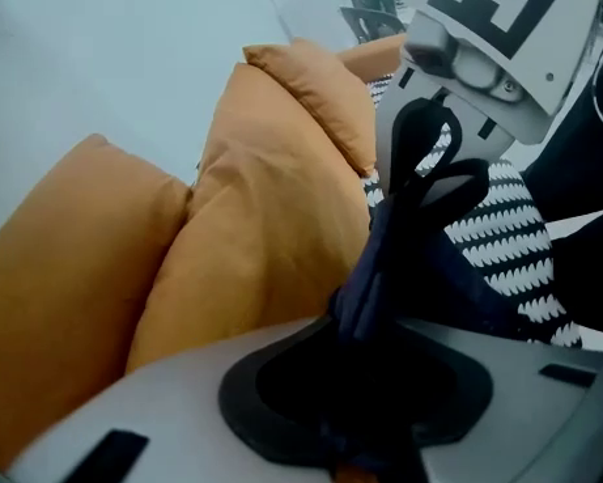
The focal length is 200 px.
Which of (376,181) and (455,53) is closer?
(455,53)

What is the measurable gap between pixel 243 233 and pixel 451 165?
0.535 feet

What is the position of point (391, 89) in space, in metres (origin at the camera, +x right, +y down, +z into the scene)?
(0.060, -0.110, 0.108)

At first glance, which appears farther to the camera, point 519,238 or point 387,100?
point 519,238

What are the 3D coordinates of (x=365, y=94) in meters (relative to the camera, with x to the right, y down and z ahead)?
(0.187, -0.472, 0.510)

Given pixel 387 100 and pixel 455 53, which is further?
pixel 387 100

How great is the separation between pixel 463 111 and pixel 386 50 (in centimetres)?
83.5

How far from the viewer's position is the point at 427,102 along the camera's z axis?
94mm

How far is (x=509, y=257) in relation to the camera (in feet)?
0.789

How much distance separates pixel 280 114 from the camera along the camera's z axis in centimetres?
27.2

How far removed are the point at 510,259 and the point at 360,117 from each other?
0.471m

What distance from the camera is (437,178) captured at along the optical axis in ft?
0.356

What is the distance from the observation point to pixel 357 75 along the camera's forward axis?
633mm

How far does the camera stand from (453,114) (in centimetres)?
8.4

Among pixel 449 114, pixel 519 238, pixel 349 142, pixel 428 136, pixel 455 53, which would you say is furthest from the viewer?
pixel 349 142

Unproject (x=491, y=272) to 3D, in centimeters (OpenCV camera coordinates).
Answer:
(33.0, 6.6, 25.0)

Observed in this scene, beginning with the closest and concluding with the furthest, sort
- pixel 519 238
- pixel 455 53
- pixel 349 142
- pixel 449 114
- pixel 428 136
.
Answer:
pixel 455 53
pixel 449 114
pixel 428 136
pixel 519 238
pixel 349 142

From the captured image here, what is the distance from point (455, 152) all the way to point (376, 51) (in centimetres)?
83.7

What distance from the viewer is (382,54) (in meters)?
0.538

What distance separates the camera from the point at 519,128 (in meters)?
0.053

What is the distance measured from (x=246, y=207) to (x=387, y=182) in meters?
0.122

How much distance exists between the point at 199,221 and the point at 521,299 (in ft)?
1.542

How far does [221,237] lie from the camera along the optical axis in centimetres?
15.6
